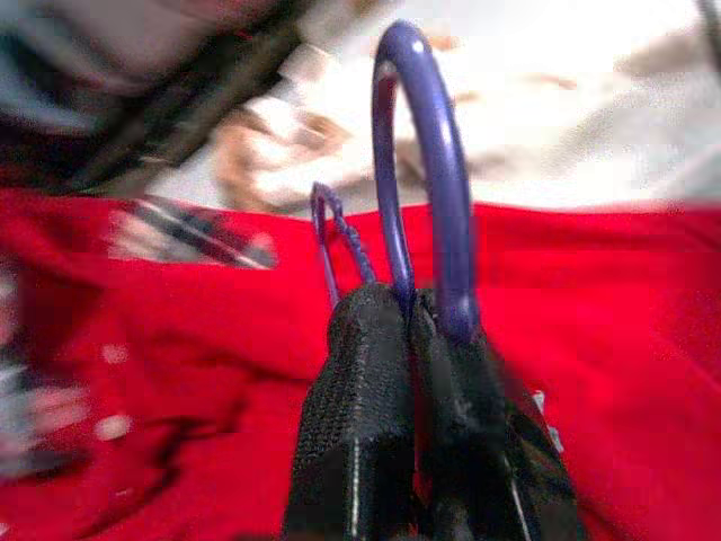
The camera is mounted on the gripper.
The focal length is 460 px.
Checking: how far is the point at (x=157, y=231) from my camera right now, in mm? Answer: ~257 millimetres.
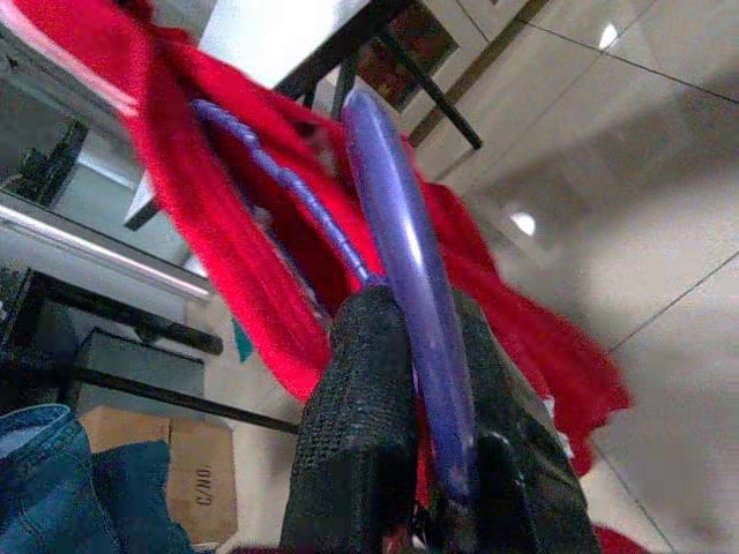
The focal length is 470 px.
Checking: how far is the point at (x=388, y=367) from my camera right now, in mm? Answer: ~63 millimetres.
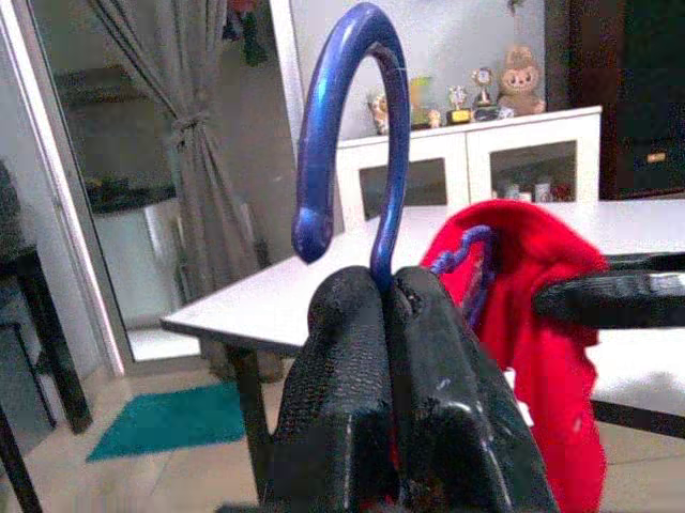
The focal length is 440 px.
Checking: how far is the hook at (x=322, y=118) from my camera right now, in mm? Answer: ~66 millimetres.
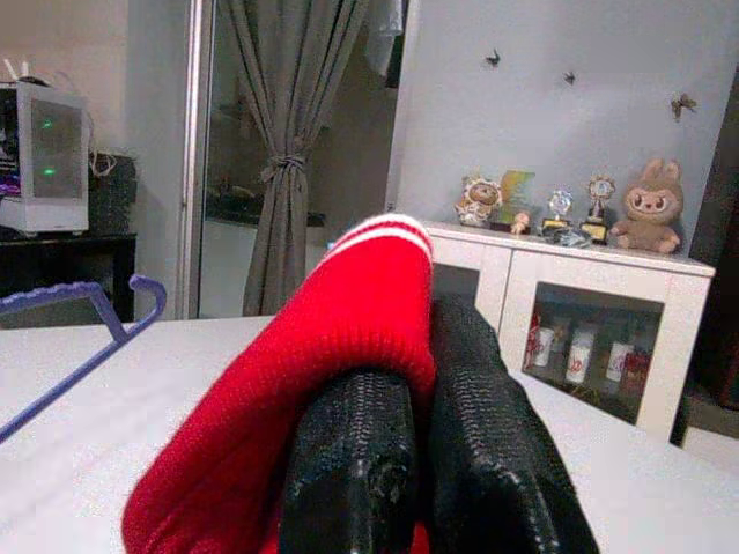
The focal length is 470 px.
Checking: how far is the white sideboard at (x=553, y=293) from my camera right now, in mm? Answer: ~1011 millimetres.
